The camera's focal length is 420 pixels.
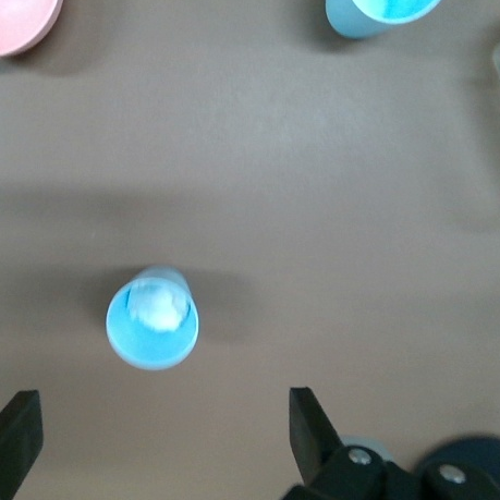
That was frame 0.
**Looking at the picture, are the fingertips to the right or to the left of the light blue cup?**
left

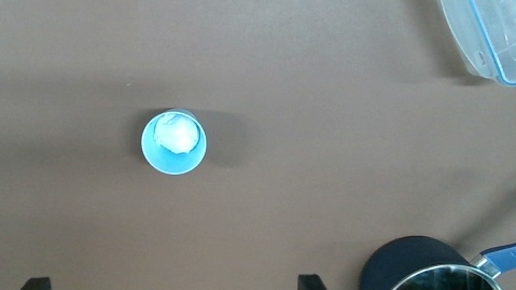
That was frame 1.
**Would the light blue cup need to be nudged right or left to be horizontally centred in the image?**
right

